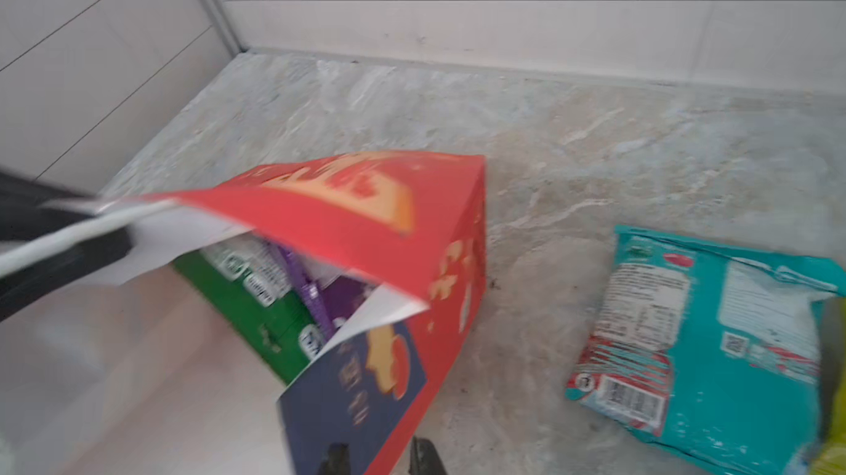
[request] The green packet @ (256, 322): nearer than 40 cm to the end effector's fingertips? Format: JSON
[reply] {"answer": true}
